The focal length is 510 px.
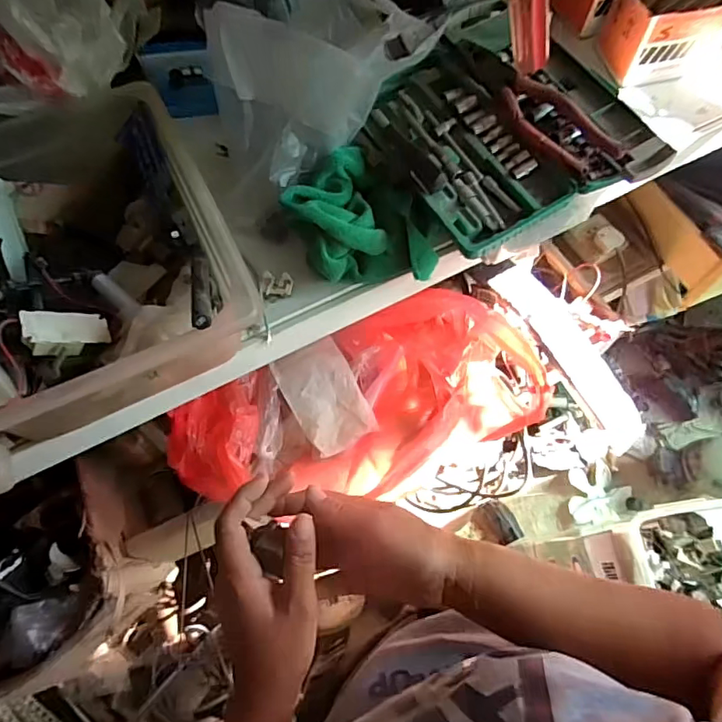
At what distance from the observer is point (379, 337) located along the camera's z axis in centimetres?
72.5

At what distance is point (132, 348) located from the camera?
0.419 m

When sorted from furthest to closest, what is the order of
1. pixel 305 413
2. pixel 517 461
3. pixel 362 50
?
1. pixel 517 461
2. pixel 305 413
3. pixel 362 50

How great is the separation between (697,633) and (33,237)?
2.191ft

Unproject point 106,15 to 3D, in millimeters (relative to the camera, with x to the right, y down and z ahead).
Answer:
(-248, -335, 496)

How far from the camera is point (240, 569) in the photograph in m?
0.348

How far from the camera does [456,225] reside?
46.4 cm

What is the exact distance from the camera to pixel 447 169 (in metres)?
0.485

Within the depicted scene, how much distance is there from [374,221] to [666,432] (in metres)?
1.368

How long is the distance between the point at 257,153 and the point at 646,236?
0.843m

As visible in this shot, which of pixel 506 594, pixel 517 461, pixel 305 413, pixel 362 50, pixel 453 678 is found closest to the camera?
pixel 453 678

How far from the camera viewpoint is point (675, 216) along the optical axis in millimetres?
941

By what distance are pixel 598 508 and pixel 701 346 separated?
21.40 inches

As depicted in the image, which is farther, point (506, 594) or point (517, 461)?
point (517, 461)

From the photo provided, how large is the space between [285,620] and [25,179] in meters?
0.511

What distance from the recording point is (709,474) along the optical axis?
1.296m

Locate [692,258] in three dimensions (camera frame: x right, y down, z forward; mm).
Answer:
(615, -190, 947)

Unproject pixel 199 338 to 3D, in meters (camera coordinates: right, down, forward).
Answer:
(-0.135, -0.019, 0.426)

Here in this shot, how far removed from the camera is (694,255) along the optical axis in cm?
94.0

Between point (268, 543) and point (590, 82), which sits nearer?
point (268, 543)

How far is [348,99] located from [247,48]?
3.50 inches

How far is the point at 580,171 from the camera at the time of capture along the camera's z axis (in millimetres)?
457

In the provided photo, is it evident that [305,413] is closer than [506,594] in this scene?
No
